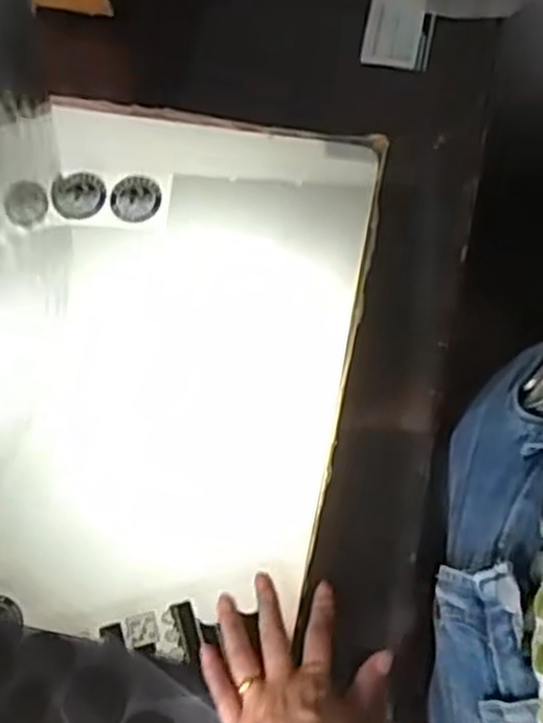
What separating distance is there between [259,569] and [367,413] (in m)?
0.370

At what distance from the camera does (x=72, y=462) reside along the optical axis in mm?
594

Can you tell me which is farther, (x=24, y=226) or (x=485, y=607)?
(x=24, y=226)

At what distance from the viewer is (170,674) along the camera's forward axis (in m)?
0.533

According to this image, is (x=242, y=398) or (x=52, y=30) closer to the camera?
(x=242, y=398)

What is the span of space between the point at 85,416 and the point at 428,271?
0.944 feet

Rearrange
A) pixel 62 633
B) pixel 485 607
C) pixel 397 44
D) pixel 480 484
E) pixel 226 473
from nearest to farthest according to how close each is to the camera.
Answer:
pixel 485 607 < pixel 480 484 < pixel 62 633 < pixel 226 473 < pixel 397 44

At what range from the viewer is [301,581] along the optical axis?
56.8 cm

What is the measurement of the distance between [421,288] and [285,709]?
331 mm

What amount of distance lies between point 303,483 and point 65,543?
0.180m

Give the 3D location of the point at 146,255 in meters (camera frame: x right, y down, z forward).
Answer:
(-0.098, -0.082, 0.636)

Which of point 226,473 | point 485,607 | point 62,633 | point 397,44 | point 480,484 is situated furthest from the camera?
point 397,44

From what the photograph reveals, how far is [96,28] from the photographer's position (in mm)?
714

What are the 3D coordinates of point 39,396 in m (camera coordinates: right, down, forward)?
(-0.177, 0.026, 0.605)

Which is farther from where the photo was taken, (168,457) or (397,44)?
(397,44)

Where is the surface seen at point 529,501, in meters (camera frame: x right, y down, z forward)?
(0.127, 0.070, 0.405)

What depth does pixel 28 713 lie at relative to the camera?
0.532 m

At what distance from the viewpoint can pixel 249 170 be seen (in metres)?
0.661

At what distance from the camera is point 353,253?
2.101 feet

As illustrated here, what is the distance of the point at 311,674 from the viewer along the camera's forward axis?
1.617ft

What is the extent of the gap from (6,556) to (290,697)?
227 millimetres

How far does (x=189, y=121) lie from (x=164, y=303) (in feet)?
0.530

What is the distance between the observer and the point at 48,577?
1.821 ft
